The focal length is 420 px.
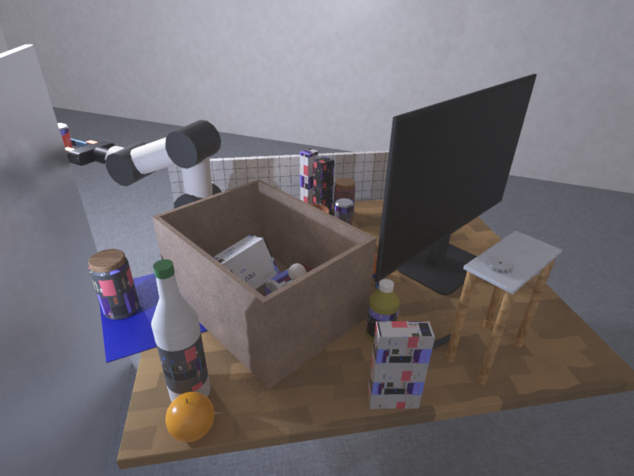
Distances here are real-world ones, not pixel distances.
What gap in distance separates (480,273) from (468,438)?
3.297 ft

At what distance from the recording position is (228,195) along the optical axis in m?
1.064

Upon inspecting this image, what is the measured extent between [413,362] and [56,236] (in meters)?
1.000

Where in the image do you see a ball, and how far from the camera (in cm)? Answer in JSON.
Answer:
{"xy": [296, 270], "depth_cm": 95.6}

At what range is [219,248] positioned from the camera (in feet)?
3.647

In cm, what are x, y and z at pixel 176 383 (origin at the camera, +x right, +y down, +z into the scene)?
(-25.1, 25.9, 75.5)

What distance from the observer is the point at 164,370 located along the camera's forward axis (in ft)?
2.460

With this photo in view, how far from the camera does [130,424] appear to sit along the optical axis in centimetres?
76.1

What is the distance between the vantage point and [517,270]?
75.5cm

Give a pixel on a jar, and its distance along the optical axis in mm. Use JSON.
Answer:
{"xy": [113, 283], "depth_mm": 925}

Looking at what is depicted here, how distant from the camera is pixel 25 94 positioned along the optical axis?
3.445 ft

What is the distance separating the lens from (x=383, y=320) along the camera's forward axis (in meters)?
0.894

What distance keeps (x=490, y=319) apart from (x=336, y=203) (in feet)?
1.655

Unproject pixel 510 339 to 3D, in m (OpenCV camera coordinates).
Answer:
(0.436, 0.228, 0.955)

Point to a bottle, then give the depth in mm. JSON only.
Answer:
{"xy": [178, 336], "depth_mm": 697}

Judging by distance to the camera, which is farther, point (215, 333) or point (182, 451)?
point (215, 333)

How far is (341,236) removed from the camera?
37.53 inches

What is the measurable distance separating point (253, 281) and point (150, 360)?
269 mm

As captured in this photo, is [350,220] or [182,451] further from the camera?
[350,220]

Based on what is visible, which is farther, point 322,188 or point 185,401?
point 322,188
